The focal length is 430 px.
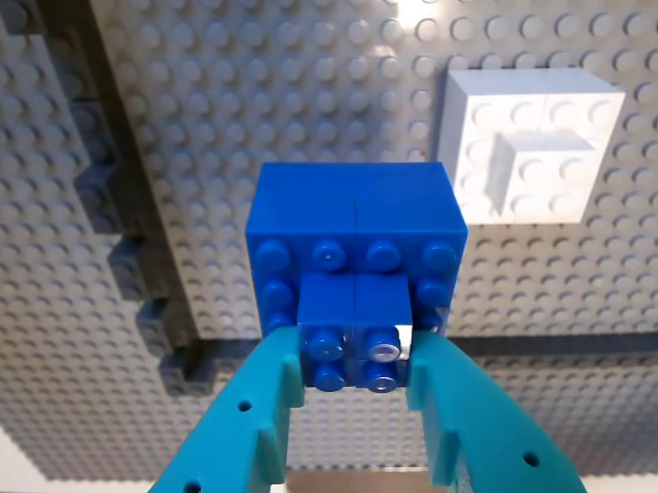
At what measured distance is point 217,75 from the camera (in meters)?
0.10

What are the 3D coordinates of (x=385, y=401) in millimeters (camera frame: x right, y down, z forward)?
(23, 63, 180)

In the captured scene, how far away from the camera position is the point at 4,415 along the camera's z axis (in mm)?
195

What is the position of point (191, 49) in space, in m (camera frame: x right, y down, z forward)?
(-0.031, -0.044, 0.095)

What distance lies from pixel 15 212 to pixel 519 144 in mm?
133

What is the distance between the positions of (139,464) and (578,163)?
0.23 metres

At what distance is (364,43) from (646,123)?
0.234 ft

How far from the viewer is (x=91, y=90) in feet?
0.31

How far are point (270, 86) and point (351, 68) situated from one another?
19 mm

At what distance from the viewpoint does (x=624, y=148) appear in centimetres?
10.6

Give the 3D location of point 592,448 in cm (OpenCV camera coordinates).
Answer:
(12.2, 9.3, 20.4)

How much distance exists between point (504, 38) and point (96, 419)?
210 mm

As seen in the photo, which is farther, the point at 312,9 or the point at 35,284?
the point at 35,284

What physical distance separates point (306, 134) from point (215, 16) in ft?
0.11

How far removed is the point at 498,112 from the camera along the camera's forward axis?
0.08m

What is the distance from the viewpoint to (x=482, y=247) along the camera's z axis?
128 mm

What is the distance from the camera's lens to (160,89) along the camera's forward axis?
0.10 metres

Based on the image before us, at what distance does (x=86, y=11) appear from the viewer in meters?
0.09

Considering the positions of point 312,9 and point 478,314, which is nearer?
point 312,9

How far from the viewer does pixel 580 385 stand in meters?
0.17
